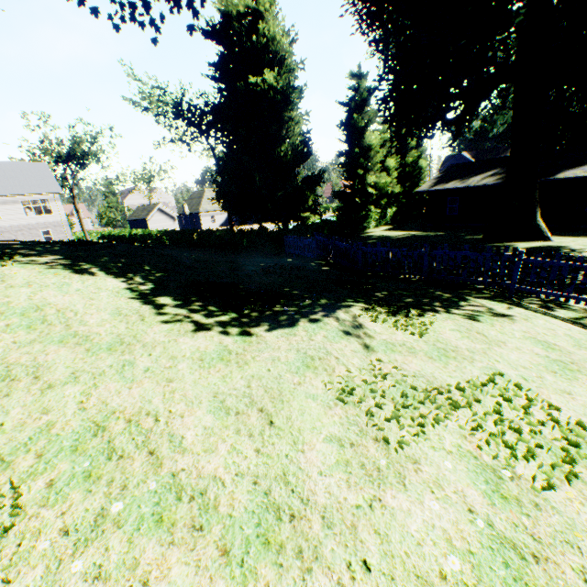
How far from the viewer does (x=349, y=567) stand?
2.16m

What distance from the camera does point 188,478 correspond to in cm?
278

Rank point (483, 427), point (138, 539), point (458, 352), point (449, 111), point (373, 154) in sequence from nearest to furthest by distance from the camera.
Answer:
point (138, 539) → point (483, 427) → point (458, 352) → point (449, 111) → point (373, 154)

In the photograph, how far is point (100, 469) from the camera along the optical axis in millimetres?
2830

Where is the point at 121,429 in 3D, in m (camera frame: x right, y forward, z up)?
(-1.94, 3.30, -1.53)

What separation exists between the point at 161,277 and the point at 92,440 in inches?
250

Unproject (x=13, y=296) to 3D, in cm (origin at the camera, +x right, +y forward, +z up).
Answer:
(-583, 610, -7)

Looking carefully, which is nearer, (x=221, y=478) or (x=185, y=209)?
(x=221, y=478)

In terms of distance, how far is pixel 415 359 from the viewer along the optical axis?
4.86 meters

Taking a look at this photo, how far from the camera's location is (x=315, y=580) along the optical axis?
209cm

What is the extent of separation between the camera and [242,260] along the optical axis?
1377cm

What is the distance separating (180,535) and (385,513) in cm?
170

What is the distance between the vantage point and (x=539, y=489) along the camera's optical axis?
9.07 feet

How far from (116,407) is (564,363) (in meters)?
6.99

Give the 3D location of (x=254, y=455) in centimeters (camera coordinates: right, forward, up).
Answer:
(-41, 307, -170)

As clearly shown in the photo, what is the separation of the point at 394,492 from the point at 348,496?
437 mm

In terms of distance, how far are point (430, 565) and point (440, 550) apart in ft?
0.51

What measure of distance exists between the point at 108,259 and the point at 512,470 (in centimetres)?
1060

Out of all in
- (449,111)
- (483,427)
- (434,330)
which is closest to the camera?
(483,427)

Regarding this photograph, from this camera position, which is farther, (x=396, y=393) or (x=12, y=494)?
(x=396, y=393)

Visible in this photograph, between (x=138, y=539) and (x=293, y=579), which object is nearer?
(x=293, y=579)

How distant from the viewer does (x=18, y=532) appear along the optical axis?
2332mm

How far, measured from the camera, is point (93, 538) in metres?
2.26
